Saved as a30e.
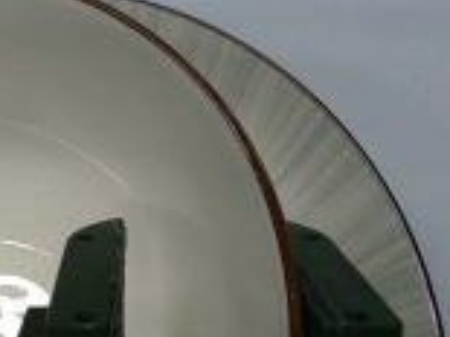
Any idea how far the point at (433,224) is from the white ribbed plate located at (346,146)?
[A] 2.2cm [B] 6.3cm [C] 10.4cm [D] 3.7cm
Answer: [D]
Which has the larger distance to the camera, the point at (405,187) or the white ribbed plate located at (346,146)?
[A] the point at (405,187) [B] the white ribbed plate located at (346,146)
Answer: [A]
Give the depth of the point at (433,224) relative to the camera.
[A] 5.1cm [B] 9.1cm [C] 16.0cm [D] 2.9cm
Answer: [C]
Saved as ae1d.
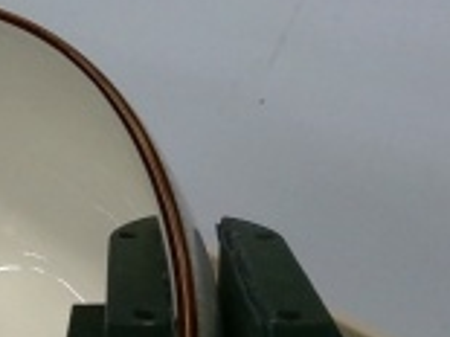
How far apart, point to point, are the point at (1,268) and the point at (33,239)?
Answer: 1.2cm.
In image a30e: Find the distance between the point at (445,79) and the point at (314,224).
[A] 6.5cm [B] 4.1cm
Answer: [A]
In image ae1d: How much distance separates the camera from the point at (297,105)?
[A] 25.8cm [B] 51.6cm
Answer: [A]
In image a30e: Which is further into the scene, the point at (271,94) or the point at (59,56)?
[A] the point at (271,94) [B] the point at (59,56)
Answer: [A]
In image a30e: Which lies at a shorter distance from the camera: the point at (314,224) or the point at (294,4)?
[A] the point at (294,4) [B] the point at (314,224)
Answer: [B]
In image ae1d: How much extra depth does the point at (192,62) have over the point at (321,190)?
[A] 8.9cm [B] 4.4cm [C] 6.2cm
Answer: [B]
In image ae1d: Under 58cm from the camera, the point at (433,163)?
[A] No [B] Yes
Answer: [B]
